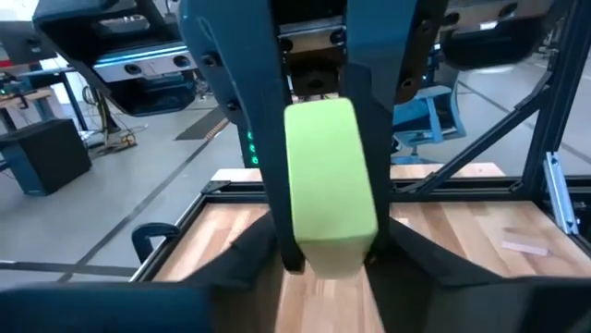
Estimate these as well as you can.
how far away is pixel (67, 129) from pixel (372, 147)
Report lengths in feet. Roughly is fine.
13
Estimate the camera's range to pixel (113, 232). Report lengths in feet. Roughly is fine.
8
I want to know how far pixel (67, 129) is from the camera. Report lengths in feet. Roughly is fine.
11
Guess how far pixel (70, 103) is from the lens. Report lengths in feet. Roughly is fine.
13
I'd like to know which is nearer the camera: pixel (372, 147) or pixel (116, 149).
pixel (372, 147)
Taking 0.6 ft as the threshold, is pixel (471, 44) beyond it from the camera?
no
I'm wondering how far pixel (90, 35) is from pixel (70, 103). Report lengths in feet. Roughly is fine.
16
